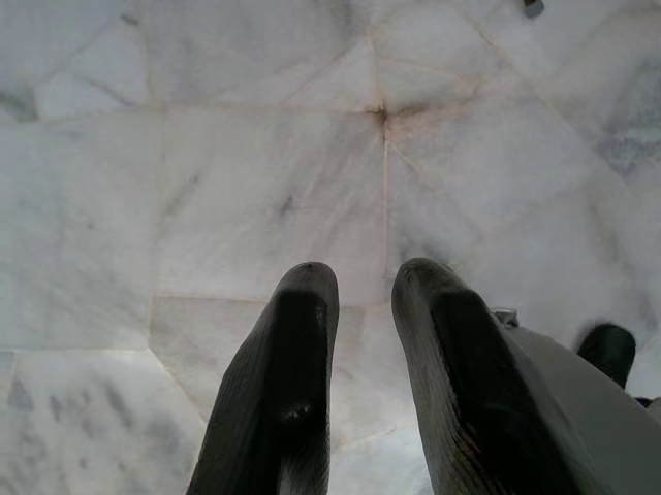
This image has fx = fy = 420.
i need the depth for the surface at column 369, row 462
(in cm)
67.3 centimetres
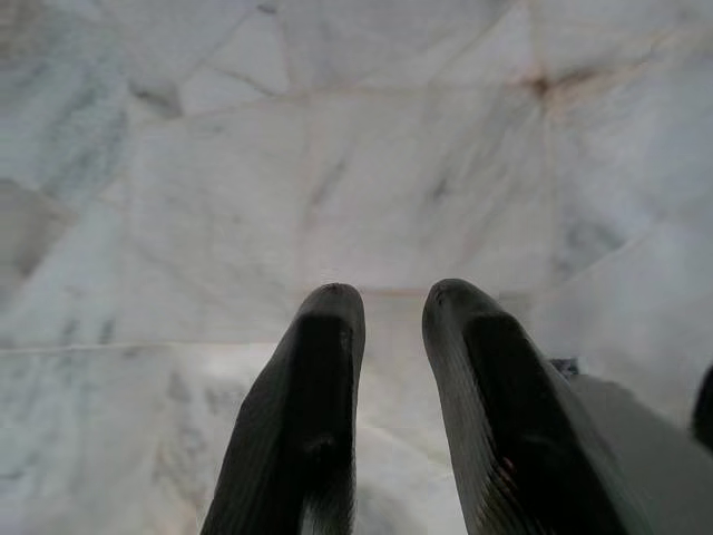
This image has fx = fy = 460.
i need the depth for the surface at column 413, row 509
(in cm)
68.0 centimetres
